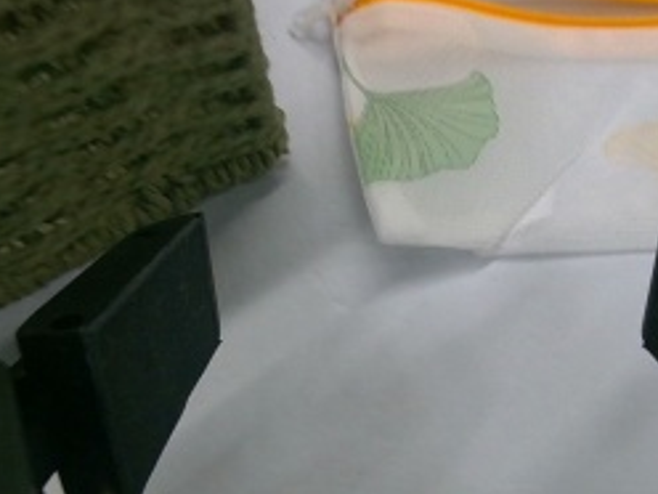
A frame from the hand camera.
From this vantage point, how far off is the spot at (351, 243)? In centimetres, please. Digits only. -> 14.9
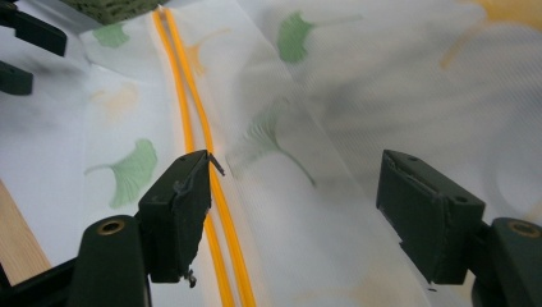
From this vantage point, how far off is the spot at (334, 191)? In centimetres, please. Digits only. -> 17.2
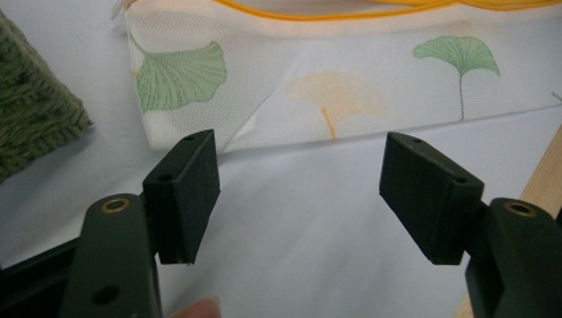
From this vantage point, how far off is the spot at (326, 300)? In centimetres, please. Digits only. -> 11.7
